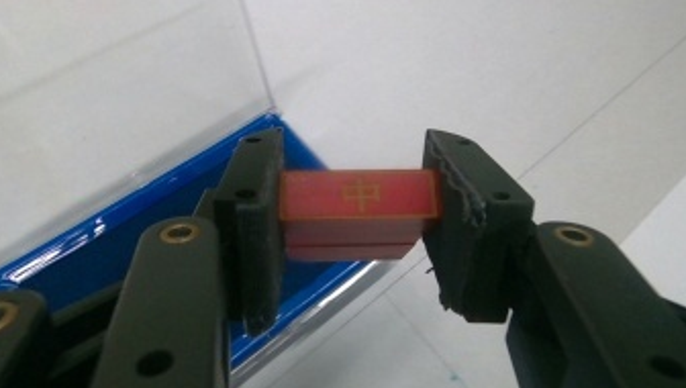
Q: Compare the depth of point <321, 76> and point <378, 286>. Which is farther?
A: point <321, 76>
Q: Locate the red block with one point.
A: <360, 213>
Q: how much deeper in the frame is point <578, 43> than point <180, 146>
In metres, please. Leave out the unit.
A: 0.060
